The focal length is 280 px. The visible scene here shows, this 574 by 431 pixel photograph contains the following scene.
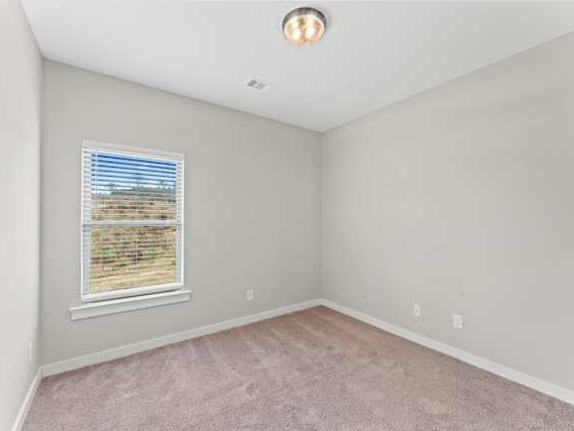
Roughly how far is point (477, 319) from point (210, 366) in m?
2.42

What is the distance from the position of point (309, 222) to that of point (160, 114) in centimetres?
232

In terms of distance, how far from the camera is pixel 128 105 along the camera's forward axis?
2.72 metres

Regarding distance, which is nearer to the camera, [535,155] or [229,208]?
[535,155]

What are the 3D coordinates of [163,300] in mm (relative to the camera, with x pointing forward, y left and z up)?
(2880, 1262, -870)

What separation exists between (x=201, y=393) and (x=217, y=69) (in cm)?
269

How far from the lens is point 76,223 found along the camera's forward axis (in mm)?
2468

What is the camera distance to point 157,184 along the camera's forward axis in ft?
9.47

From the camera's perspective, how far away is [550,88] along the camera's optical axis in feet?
6.71

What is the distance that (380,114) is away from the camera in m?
3.33

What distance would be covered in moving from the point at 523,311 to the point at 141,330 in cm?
339

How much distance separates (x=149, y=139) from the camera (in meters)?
2.82

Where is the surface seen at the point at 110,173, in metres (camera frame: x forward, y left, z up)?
(2.65, 1.66, 0.40)

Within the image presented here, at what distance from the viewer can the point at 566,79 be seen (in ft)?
6.48

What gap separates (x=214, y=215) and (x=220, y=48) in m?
1.69

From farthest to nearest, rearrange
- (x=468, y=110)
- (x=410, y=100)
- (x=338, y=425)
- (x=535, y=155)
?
(x=410, y=100), (x=468, y=110), (x=535, y=155), (x=338, y=425)

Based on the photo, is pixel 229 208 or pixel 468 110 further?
pixel 229 208

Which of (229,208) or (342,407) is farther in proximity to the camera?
(229,208)

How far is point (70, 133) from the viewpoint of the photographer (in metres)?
2.45

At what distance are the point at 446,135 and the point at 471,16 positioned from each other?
1.08 m

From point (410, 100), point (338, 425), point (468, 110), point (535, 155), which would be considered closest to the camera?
point (338, 425)

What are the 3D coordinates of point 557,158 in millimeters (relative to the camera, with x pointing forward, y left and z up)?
(2017, -2018, 422)

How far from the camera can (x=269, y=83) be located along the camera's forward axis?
2.75m
